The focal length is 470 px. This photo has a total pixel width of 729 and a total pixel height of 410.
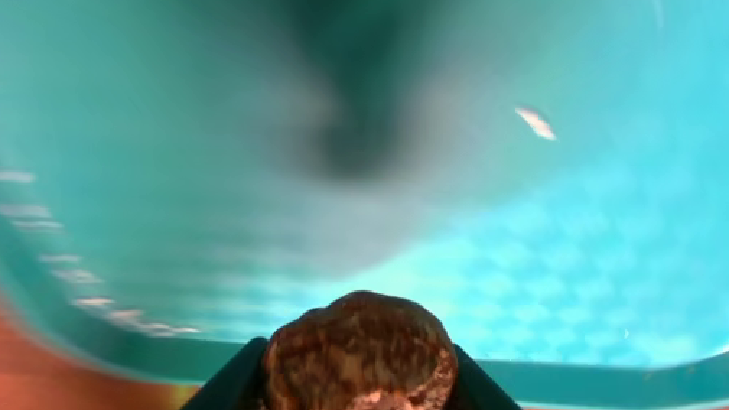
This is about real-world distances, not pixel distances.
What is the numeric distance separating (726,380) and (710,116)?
0.455 ft

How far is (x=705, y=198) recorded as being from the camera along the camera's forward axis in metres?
0.133

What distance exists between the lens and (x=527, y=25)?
9.9 cm

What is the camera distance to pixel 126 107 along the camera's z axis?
0.390 ft

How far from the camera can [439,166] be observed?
0.420 ft

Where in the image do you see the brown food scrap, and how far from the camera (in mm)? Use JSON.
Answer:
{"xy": [357, 354], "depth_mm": 74}

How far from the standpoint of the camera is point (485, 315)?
0.594 ft

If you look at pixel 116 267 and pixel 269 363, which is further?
pixel 116 267

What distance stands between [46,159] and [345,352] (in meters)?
0.113

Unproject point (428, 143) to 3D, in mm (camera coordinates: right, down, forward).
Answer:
(16, -16, 122)

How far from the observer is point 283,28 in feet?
0.333

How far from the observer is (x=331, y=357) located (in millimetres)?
74

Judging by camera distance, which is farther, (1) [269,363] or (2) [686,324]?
(2) [686,324]

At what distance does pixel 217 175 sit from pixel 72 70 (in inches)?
1.73

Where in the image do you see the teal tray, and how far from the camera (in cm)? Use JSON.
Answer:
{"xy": [614, 195], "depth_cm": 13.3}

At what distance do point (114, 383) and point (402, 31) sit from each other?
0.820ft

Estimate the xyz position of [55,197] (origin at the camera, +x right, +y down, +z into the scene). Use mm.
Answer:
(-97, -3, 145)

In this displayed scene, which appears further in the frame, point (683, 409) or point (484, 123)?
point (683, 409)

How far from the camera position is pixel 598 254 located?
0.152 metres
